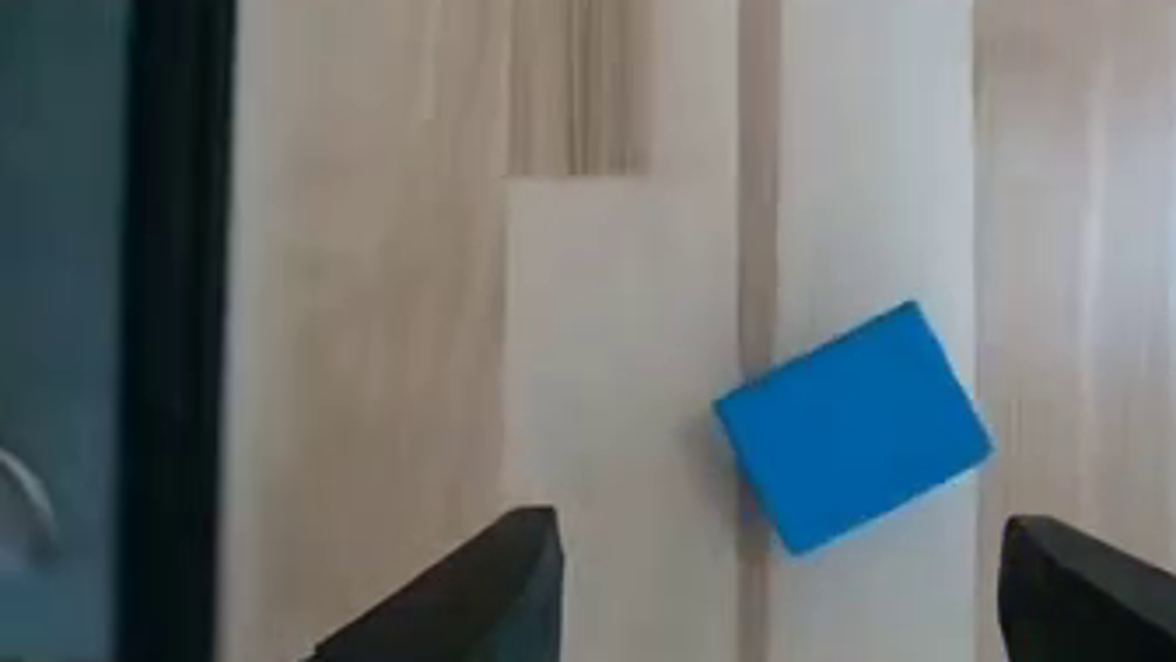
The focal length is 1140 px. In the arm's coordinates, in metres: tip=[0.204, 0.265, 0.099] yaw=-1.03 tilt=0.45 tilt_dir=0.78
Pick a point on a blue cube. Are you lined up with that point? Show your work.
Blue cube: at (852, 429)
Going straight down, the gripper lands at: (798, 513)
Error right in the picture ≈ 0.009 m
Error up in the picture ≈ 0.015 m
Picture right, in the arm's axes = (cos(yaw), sin(yaw)) = (cos(-1.03), sin(-1.03)) = (0.515, -0.857)
Picture up, in the arm's axes = (-sin(yaw), cos(yaw)) = (0.857, 0.515)
Move = error right · picture right + error up · picture up = 0.009 · (0.515, -0.857) + 0.015 · (0.857, 0.515) = (0.017, 0.000) m
Target = tip + move = (0.204, 0.265) + (0.017, 0.000) = (0.221, 0.265) m
Distance to move = √(0.017² + 0.000²) = 0.017 m
Lined up (within 0.02 m)? 0.017 < 0.02, so yes
